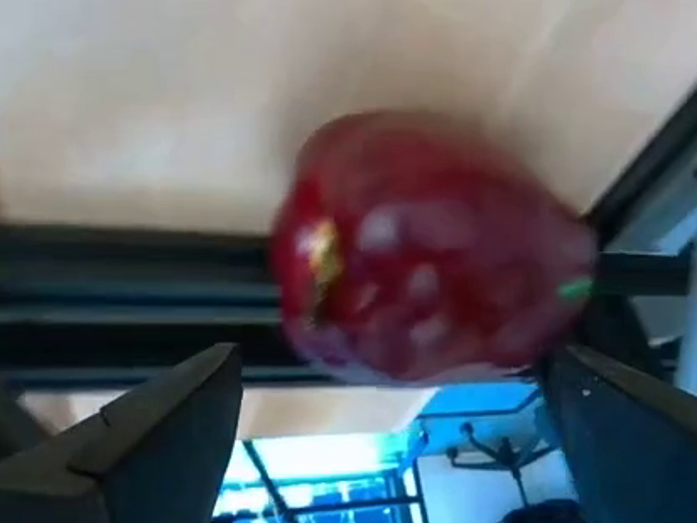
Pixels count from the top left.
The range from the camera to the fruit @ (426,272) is 12.4 cm.
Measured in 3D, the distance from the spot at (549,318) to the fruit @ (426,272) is 3.9 cm.
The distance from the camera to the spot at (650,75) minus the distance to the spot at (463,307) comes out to 2.6 cm.
